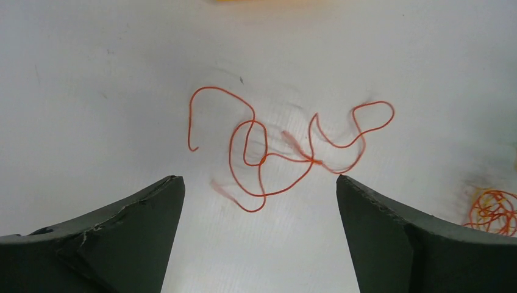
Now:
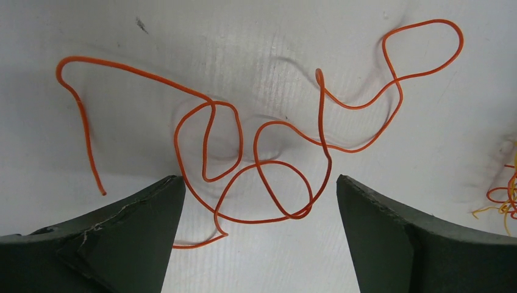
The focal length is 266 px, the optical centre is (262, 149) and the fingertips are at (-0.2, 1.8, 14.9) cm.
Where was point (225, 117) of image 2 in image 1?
[258, 130]
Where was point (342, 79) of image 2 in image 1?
[330, 126]
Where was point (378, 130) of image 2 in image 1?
[351, 164]
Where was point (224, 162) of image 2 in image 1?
[256, 156]
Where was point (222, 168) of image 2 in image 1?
[255, 160]
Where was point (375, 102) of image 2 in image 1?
[349, 147]
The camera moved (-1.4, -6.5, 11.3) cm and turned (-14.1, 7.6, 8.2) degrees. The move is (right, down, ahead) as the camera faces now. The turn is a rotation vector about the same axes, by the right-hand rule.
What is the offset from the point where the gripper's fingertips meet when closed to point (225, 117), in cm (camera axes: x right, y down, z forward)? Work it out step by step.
Same point in image 1: (258, 130)
Lens distortion: small
With the camera's turn undone = (258, 130) rotated by (14.1, -7.6, -8.2) degrees = (214, 65)
Parallax in y = 65 - 117 = -52 px
Pixels from centre = 65 - 149 = -84 px
Depth = (focal length · move down - pixels from centre · move ahead) / parallax = (266 · (-6.5) - (-84) · 11.3) / (-52) = (-1729 - (-949.2)) / (-52) = -779.8 / (-52) = 15.0 cm
Right of the camera = (x - centre x) · depth / focal length = (225 - 262) · 15.0 / 266 = -2.1 cm
Down from the camera = (y - centre y) · depth / focal length = (117 - 149) · 15.0 / 266 = -1.8 cm
From the fingertips = (right, down, depth) - fingertips = (-2.1, -1.8, 15.0) - (-0.2, 1.8, 14.9) = (-1.9, -3.6, 0.1) cm
Between the fingers? no
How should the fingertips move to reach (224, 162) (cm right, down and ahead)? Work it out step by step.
Same point in image 1: (256, 156)
Lens distortion: small
With the camera's turn undone = (256, 156) rotated by (14.1, -7.6, -8.2) degrees = (216, 93)
Parallax in y = 93 - 162 = -69 px
Pixels from centre = 93 - 149 = -56 px
Depth = (focal length · move down - pixels from centre · move ahead) / parallax = (266 · (-6.5) - (-56) · 11.3) / (-69) = (-1729 - (-632.8)) / (-69) = -1096.2 / (-69) = 15.9 cm
Right of the camera = (x - centre x) · depth / focal length = (224 - 262) · 15.9 / 266 = -2.3 cm
Down from the camera = (y - centre y) · depth / focal length = (162 - 149) · 15.9 / 266 = 0.8 cm
From the fingertips = (right, down, depth) - fingertips = (-2.3, 0.8, 15.9) - (-0.2, 1.8, 14.9) = (-2.1, -1.0, 1.0) cm
Between the fingers? maybe
